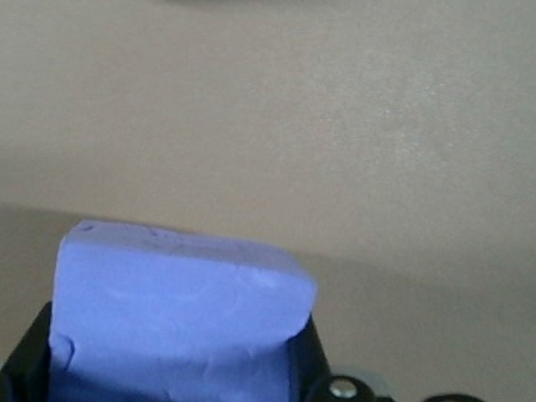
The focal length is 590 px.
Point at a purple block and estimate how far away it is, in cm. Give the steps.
Location: (172, 379)
Endpoints: (53, 351), (292, 374)
Size in the image = √((292 - 53)² + (374 - 351)²) = 240 px
Real size ≈ 5.2 cm
Depth = focal length × real size / size in the image = 590 × 5.2 / 240 = 12.8 cm
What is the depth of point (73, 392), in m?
0.126
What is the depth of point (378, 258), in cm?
24.8
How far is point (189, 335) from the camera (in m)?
0.128
